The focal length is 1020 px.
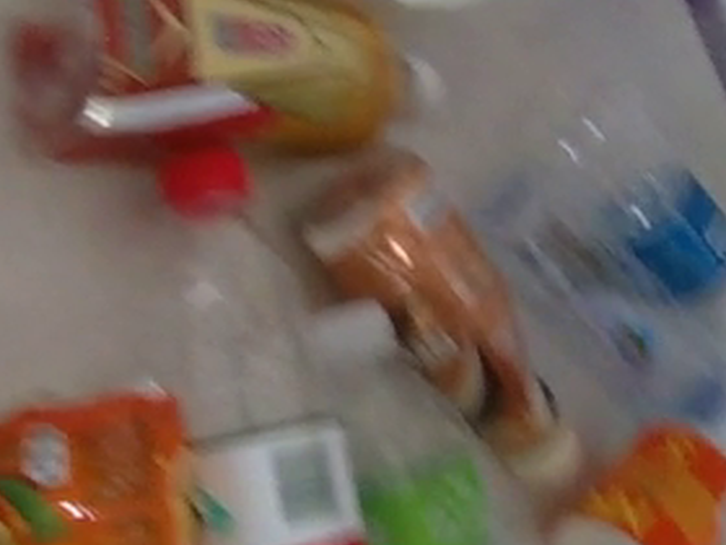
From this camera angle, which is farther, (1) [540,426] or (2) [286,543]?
(1) [540,426]

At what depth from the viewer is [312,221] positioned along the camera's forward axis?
415mm

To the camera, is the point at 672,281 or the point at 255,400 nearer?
the point at 255,400

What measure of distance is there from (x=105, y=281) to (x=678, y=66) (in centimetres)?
47.1

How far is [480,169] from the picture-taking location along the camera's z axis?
0.53 m

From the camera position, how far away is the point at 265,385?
34.5cm

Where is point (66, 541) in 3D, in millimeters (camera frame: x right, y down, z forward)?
(-81, 72, 282)

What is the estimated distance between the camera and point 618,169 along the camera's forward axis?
0.61m

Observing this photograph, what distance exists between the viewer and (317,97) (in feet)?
1.25

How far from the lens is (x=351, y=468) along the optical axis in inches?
14.53

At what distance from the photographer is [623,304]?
56.8 cm

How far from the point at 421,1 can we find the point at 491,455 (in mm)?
206

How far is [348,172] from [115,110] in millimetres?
123

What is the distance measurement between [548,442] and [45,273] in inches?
9.14

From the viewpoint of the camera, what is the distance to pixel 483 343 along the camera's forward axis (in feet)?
1.38

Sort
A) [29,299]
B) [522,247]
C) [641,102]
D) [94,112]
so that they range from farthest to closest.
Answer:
[641,102], [522,247], [29,299], [94,112]

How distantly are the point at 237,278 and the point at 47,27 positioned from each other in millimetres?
108

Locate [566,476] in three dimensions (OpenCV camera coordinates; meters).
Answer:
(0.093, 0.092, 0.486)

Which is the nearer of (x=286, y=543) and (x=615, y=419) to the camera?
(x=286, y=543)

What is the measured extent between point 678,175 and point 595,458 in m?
0.15

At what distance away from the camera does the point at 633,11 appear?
2.211 ft

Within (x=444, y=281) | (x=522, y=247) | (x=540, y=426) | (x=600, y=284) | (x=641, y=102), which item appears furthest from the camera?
(x=641, y=102)

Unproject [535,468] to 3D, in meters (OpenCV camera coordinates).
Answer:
(0.076, 0.086, 0.473)
